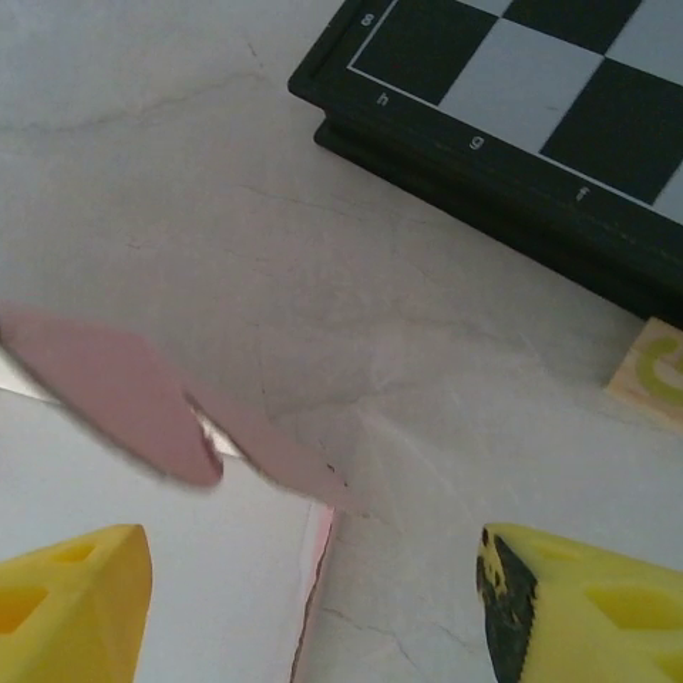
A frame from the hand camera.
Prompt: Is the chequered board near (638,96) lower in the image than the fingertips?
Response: No

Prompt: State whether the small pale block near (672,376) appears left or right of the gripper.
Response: Right

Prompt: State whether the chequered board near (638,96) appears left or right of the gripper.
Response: Right

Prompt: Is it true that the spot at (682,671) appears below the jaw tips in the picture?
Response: Yes

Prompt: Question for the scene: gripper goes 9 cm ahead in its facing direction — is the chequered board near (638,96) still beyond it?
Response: Yes

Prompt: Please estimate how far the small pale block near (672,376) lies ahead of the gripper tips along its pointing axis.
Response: Approximately 0.095 m

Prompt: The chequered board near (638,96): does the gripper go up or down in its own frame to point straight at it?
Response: Up

